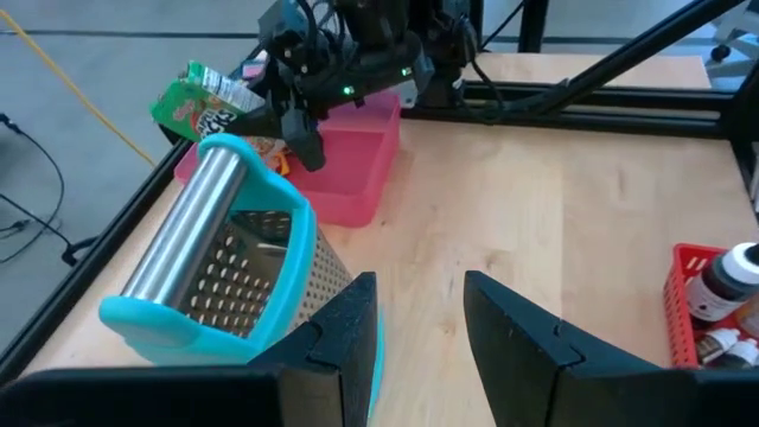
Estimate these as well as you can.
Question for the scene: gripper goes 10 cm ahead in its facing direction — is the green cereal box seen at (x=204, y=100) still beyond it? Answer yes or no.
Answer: Yes.
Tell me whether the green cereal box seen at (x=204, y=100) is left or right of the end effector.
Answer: left
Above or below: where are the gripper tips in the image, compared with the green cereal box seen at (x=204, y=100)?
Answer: Below.
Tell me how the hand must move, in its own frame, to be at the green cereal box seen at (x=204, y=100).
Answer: Left 18.4 cm, up 3.6 cm, forward 28.9 cm.
